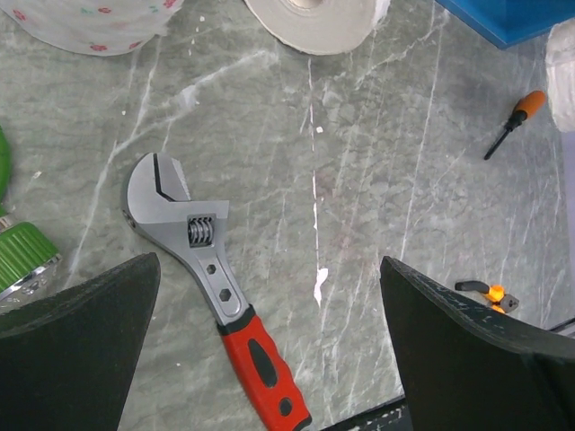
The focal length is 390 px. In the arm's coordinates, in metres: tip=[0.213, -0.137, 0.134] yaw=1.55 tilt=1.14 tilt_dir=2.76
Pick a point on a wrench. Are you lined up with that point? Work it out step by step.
Wrench: at (201, 256)
Spot straight below the gripper: (153, 263)
Error right in the picture ≈ 0.028 m
Error up in the picture ≈ 0.006 m
Picture right, in the arm's axes = (cos(yaw), sin(yaw)) = (cos(1.55), sin(1.55)) = (0.021, 1.000)
Picture up, in the arm's axes = (-sin(yaw), cos(yaw)) = (-1.000, 0.021)
Move = error right * picture right + error up * picture up = 0.028 * (0.021, 1.000) + 0.006 * (-1.000, 0.021) = (-0.005, 0.028) m
Target = tip + move = (0.213, -0.137) + (-0.005, 0.028) = (0.208, -0.109) m
Length of the move = sqrt((-0.005)^2 + 0.028^2) = 0.028 m
Lined up (within 0.02 m)? 0.028 >= 0.02, so no
